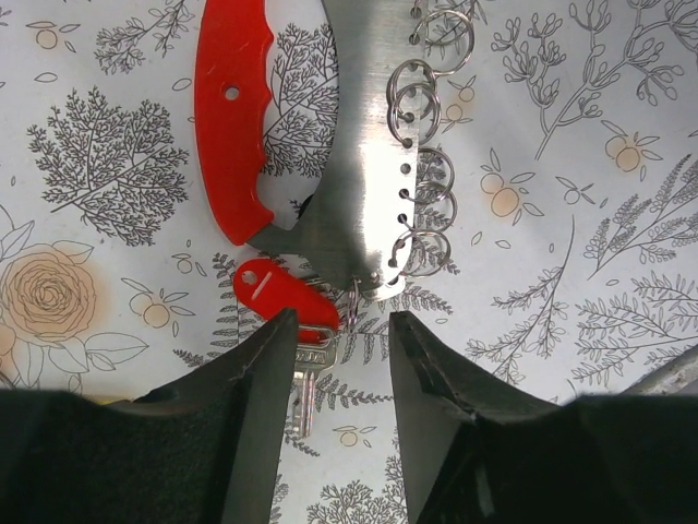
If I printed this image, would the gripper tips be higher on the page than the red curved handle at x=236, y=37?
No.

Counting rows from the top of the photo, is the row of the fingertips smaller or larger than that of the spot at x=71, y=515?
The row number is smaller for the fingertips.

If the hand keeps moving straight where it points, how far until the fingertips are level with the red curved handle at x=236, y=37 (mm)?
Around 90 mm to go.

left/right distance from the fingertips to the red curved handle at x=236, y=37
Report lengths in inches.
1.6 in to the left, approximately.

